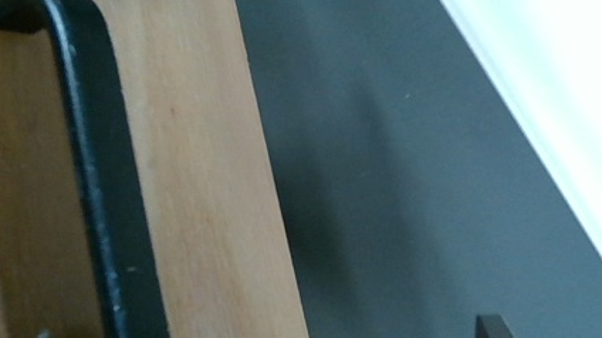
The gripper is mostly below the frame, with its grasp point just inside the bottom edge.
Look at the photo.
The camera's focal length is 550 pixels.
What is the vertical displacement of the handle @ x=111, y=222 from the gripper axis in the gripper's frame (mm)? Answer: up by 39
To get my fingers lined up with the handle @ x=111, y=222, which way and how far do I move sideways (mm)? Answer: left by 41
